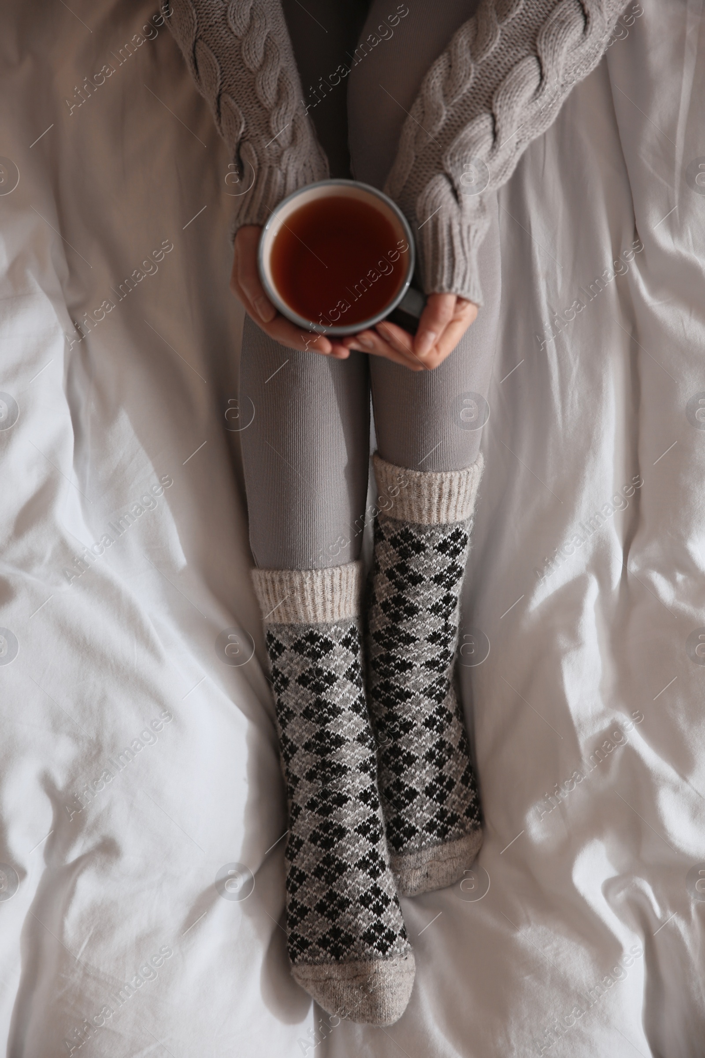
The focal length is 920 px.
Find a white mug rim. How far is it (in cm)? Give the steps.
Pixel: (310, 322)
Opposite edges: (297, 324), (380, 191)
Span in the image = √((380 - 297)² + (324 - 191)²) = 157 px
True span ≈ 9.9 cm
Depth = focal length · true span / span in the image = 920 · 9.9 / 157 = 58.0 cm
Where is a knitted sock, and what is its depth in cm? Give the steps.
Pixel: (332, 800)
Opposite edges: (303, 571), (364, 1022)
Span in the image = √((364 - 303)² + (1022 - 571)²) = 455 px
True span ≈ 36.4 cm
Depth = focal length · true span / span in the image = 920 · 36.4 / 455 = 73.6 cm
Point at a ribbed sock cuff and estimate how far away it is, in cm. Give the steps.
Pixel: (428, 492)
Opposite edges: (380, 490), (476, 494)
Span in the image = √((476 - 380)² + (494 - 490)²) = 96 px
True span ≈ 7.6 cm
Depth = focal length · true span / span in the image = 920 · 7.6 / 96 = 72.8 cm
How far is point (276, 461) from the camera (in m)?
0.705
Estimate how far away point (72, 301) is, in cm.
77.6
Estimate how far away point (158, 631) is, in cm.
73.2
